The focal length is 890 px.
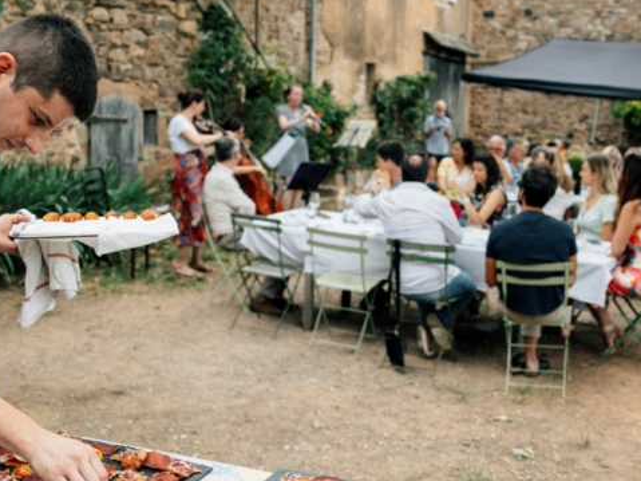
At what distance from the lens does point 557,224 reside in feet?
19.2

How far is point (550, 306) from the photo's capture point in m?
5.97

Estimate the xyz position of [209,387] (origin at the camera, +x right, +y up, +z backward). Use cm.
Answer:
(-75, -100, -595)

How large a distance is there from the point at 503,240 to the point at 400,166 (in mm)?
1276

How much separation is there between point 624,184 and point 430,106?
13761mm

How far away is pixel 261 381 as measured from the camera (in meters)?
6.10

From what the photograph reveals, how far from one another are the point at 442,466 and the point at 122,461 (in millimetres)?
2826

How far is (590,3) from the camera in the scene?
2147 centimetres

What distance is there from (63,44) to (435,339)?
5605 millimetres

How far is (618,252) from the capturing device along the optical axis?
21.0 ft

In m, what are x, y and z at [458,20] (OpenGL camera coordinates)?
(3.45, 5.46, -22.50)

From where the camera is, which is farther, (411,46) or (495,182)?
(411,46)

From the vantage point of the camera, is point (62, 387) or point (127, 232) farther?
point (62, 387)

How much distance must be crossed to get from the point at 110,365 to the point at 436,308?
2.41 m

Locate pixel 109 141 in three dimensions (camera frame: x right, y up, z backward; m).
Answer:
(-2.62, 1.22, -11.11)

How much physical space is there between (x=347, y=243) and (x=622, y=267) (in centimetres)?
205

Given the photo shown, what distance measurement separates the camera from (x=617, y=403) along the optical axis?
5.85 meters

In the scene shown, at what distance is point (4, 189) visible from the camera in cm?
842

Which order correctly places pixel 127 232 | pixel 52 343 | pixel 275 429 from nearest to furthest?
pixel 127 232 < pixel 275 429 < pixel 52 343

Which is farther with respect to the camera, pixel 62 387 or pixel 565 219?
pixel 565 219

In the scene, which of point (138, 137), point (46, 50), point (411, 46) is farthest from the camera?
point (411, 46)

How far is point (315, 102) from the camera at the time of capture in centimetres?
1456

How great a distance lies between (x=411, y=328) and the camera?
24.8 feet
